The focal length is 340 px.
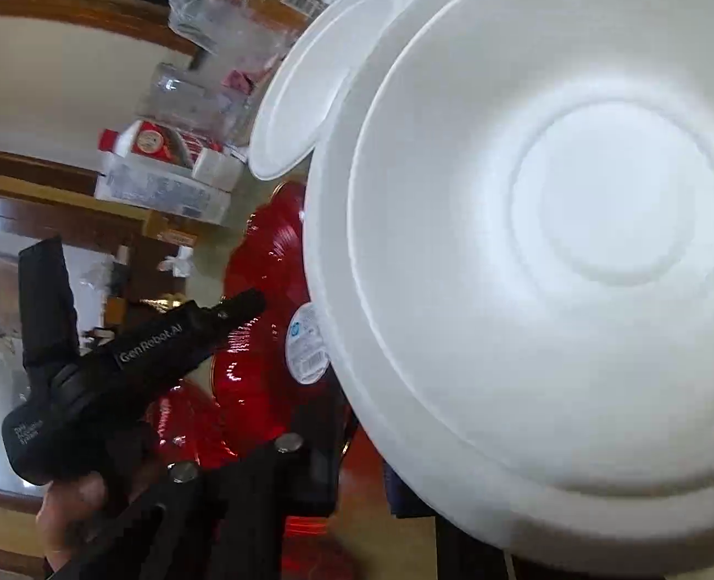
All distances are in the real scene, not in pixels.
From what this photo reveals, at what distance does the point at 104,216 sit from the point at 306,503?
5.487 ft

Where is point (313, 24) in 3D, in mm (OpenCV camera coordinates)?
(-28, -170, 168)

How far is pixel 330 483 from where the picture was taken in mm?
69

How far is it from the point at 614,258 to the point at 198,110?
450 mm

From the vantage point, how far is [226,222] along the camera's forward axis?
0.388 meters

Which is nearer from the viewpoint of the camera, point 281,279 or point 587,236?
point 587,236

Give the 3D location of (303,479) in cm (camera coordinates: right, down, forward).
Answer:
(-1.2, 4.4, 7.0)

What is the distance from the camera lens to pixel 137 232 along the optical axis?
1333mm

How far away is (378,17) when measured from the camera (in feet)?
0.427

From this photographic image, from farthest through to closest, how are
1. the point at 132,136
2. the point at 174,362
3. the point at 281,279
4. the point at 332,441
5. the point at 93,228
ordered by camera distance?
the point at 93,228 > the point at 132,136 > the point at 281,279 > the point at 174,362 > the point at 332,441

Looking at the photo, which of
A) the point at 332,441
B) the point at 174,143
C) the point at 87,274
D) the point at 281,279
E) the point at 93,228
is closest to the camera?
the point at 332,441

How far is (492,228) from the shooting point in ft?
0.359

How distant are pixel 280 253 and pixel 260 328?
0.047m

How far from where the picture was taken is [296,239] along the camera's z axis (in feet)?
0.604

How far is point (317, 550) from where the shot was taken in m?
0.163

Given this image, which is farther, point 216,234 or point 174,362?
point 216,234

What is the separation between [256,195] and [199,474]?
31.8cm

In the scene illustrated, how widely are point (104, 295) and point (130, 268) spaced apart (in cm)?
16.9

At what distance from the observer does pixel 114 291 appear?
114.7cm

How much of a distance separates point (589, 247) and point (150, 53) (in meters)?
1.737

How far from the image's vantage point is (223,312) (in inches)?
7.01

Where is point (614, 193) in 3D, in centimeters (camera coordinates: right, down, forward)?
(8.2, -3.1, 8.2)

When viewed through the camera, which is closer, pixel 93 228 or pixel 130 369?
pixel 130 369
